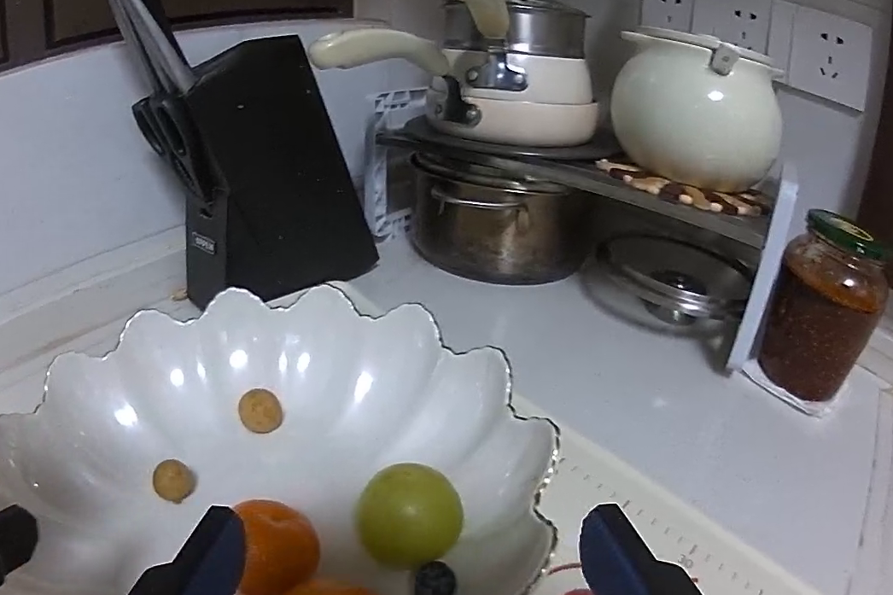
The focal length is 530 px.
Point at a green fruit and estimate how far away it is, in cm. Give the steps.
Pixel: (406, 507)
Opposite edges: (359, 534), (457, 495)
Span in pixels = √((457 - 359)² + (534 - 495)²) = 105 px
Actual span ≈ 4.7 cm
Distance = focal length · actual span / span in pixels = 530 · 4.7 / 105 = 23.7 cm
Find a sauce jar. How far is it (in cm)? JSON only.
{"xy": [829, 300], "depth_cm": 30.3}
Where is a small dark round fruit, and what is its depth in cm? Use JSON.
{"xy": [435, 580], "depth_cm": 20.9}
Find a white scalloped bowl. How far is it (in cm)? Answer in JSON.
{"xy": [373, 392], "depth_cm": 31.4}
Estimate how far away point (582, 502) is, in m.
0.28
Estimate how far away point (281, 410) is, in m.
0.31
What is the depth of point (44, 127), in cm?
32.4
